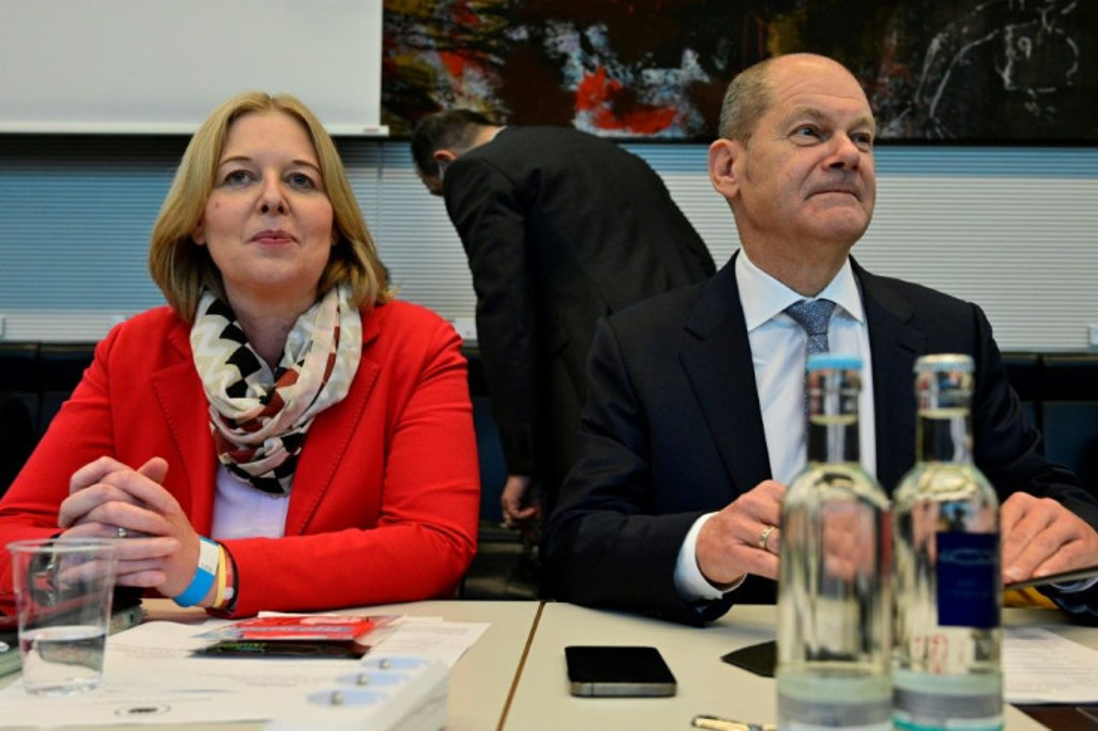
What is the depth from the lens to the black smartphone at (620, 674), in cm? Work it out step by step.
Edges: (566, 675), (674, 675)
Physical size parallel to the image plane ≈ 8.8 cm
Apparent size = 674 − 566 = 108 px
Focal length ≈ 1160 px
Depth = focal length × physical size / apparent size = 1160 × 8.8 / 108 = 94.5 cm
